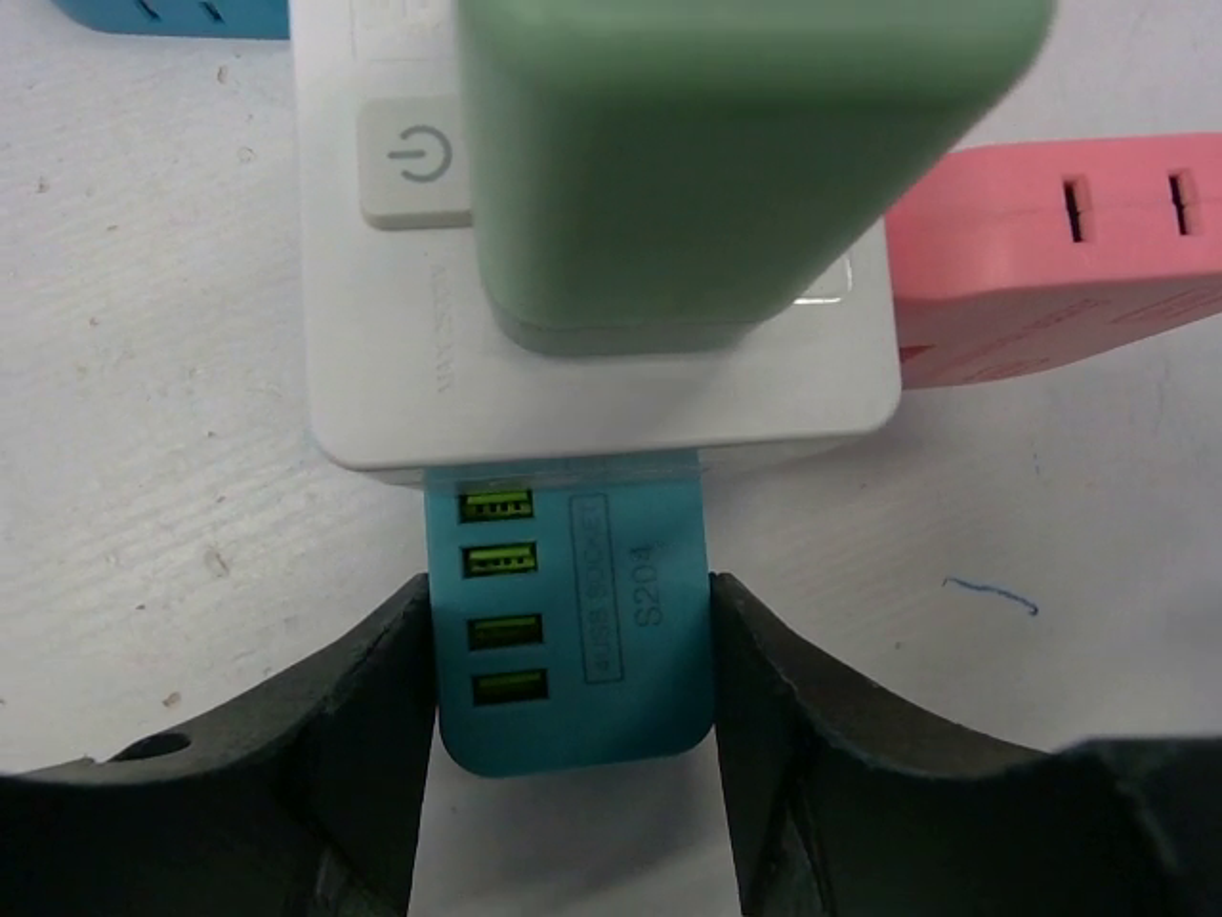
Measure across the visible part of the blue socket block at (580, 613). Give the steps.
True size ≈ 4.8 cm
Edges: (434, 625), (710, 604)
Apparent size = √((710 - 434)² + (625 - 604)²) = 277 px
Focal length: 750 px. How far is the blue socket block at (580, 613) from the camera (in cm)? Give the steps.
Depth = focal length · true size / apparent size = 750 · 4.8 / 277 = 13.0 cm
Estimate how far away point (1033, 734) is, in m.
0.168
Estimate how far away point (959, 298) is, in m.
0.084
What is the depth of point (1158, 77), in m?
0.182
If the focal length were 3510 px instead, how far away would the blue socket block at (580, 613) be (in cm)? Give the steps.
Depth = focal length · true size / apparent size = 3510 · 4.8 / 277 = 60.8 cm
